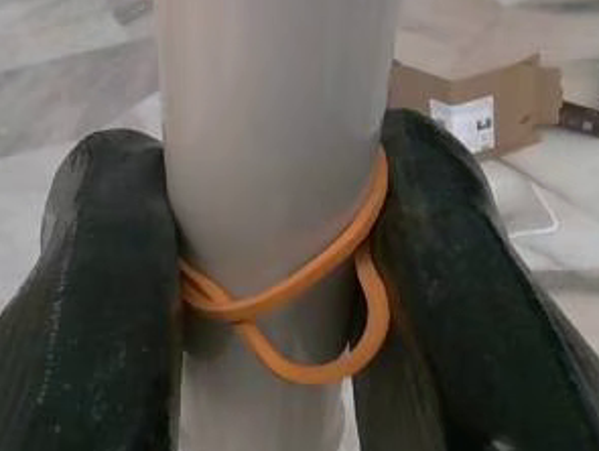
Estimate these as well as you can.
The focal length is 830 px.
The beige plastic broom handle near (281,43) lies at a distance from the surface at (195,173) of about 1.6 cm.
Seen from the camera, the beige plastic broom handle near (281,43) lies at a depth of 6.4 cm.
Between the surface at (181,265) and the surface at (248,100), the distance is 2.0 cm.
The surface at (181,265) is at a depth of 7.9 cm.
The image puts the surface at (248,100) at a depth of 6.7 cm.
The z-distance from the camera to the surface at (309,230) is 7.6 cm.
